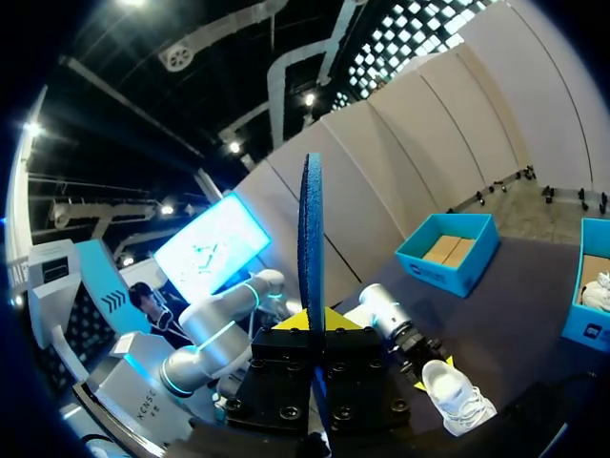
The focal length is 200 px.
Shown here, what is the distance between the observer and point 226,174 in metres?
5.169

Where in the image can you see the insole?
[312, 239]

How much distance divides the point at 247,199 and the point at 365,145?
54.61 inches

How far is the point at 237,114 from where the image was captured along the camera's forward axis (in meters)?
4.168

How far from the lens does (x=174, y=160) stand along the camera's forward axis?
12.007ft

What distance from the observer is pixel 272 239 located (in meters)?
2.131

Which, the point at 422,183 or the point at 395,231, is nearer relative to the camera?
the point at 395,231

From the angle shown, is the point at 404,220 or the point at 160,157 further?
the point at 160,157

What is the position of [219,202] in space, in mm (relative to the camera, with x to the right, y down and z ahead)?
(-966, -313, 1774)

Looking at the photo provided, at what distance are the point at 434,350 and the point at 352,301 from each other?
632mm

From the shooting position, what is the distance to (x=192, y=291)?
1.513 m

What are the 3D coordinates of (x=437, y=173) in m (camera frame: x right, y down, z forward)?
(1.486, -0.776, 2.129)

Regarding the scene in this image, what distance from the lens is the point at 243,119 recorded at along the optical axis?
170.47 inches

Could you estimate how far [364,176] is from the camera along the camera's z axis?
6.259ft

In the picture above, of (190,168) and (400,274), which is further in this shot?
(190,168)

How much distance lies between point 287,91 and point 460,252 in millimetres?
5337

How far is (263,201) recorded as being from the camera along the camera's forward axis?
204.5 cm

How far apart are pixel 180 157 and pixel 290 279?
419.4cm
